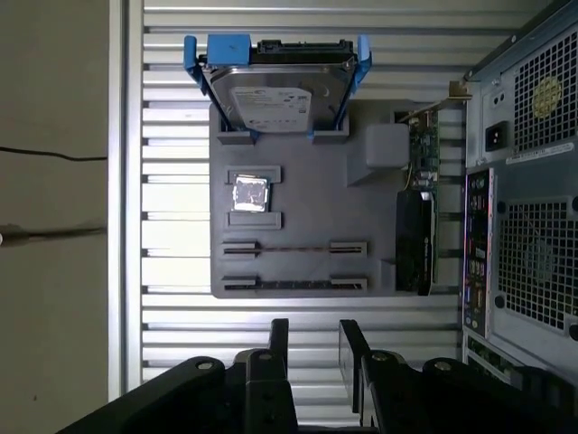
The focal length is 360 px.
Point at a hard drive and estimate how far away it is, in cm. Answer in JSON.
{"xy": [274, 86], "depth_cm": 24.8}
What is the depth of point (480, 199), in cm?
33.9
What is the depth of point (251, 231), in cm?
36.9
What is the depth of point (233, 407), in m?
0.108
